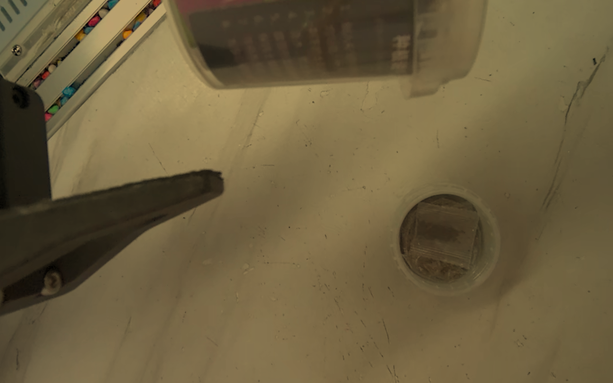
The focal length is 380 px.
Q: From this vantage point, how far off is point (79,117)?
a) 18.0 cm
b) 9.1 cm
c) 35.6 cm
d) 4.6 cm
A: c)
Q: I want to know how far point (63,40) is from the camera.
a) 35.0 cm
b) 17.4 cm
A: a)
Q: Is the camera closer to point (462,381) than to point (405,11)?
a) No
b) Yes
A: a)
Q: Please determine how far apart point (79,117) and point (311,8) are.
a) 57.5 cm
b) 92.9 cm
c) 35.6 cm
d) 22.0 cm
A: c)
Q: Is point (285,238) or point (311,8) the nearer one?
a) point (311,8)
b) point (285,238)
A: a)
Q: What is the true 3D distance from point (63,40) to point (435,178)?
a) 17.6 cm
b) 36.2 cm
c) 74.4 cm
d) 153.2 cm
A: b)
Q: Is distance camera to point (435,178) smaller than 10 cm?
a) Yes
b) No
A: b)
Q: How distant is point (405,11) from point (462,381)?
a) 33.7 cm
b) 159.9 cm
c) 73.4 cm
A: a)
